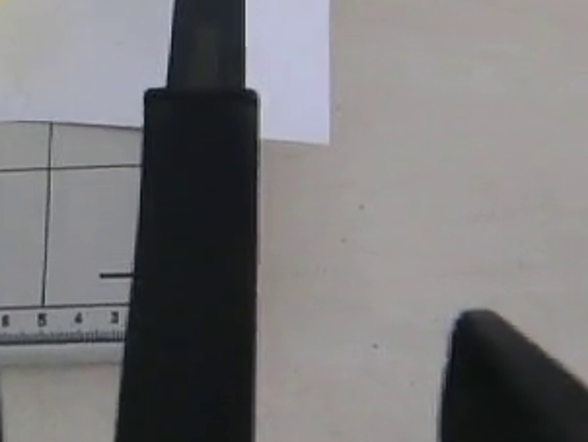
Input: How far does the surface at (444, 98) sit from the surface at (16, 106)? Roughly is fine.
Output: 136 mm
Input: How far does the cutter blade at (191, 291) sit from the surface at (330, 53)? Roughly is fine.
Output: 196 mm
Input: How far does the surface at (400, 4) sit from the surface at (294, 8)? Roughly is fine.
Output: 35 mm
Input: How far does the surface at (96, 337) sit from the surface at (437, 115)? Roughly is fine.
Output: 130 mm
